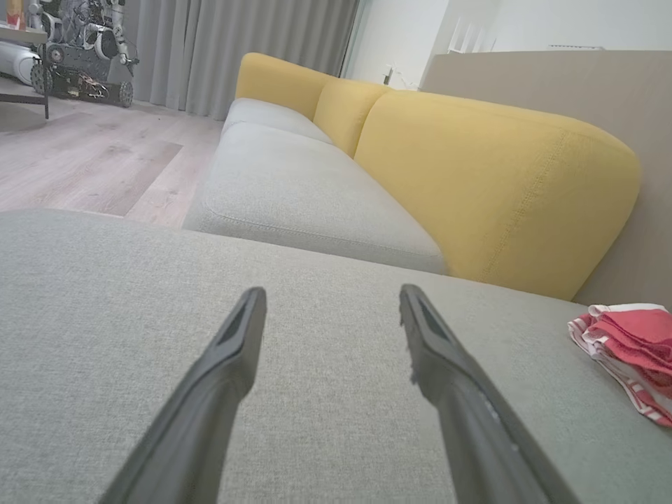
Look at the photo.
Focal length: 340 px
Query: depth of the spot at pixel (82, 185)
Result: about 130.6 centimetres
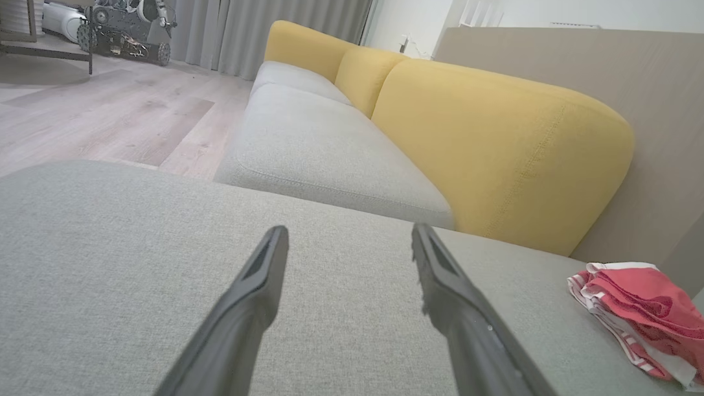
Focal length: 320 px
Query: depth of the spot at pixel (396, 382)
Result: about 23.8 centimetres
